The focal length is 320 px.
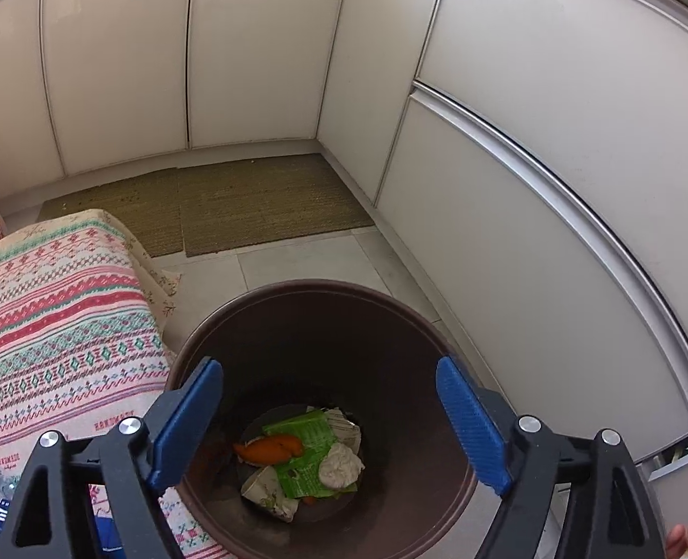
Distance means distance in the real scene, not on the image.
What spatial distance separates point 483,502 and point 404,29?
902 millimetres

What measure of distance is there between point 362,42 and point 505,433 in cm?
81.4

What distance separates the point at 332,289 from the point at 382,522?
0.256 meters

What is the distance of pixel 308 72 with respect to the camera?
76.4 centimetres

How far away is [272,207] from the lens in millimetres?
804

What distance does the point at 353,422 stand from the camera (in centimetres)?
46.2

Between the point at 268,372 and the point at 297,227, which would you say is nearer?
the point at 268,372

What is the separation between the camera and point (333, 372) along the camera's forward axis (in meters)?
0.398

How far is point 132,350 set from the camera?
0.780ft

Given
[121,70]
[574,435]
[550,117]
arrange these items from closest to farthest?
[550,117] → [574,435] → [121,70]

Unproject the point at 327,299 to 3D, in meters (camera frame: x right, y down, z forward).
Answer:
(-0.016, 0.019, 0.303)

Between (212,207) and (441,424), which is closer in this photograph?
(441,424)

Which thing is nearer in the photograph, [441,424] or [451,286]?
[441,424]

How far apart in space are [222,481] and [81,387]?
252 millimetres

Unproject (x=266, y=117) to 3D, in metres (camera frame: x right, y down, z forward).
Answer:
(-0.224, -0.478, 0.829)

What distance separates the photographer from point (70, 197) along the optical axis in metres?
0.678

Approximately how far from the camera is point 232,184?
2.758ft

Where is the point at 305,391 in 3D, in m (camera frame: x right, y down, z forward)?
(-0.056, 0.166, 0.447)

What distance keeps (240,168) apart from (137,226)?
372 mm

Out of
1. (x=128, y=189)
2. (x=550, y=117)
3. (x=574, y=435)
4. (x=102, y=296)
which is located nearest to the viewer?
(x=102, y=296)

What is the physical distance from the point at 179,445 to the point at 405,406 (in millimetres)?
311

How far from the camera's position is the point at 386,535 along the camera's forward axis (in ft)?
0.734

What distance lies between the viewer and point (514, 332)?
0.450m
